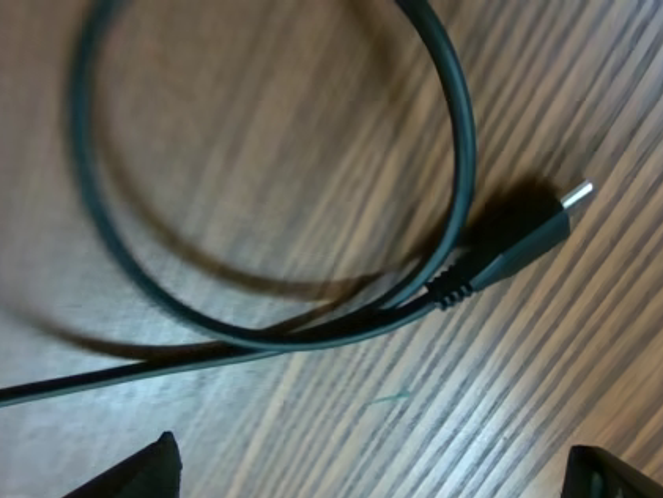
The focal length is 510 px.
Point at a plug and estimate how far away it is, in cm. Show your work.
Pixel: (526, 227)
Edges: (428, 292), (590, 181)
Apparent size = √((590 - 428)² + (292 - 181)²) = 196 px
Actual size ≈ 5.6 cm
Distance from the camera = focal length · actual size / apparent size = 510 · 5.6 / 196 = 14.6 cm
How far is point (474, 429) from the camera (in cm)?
18.5
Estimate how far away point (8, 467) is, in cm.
18.9
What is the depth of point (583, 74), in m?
0.133
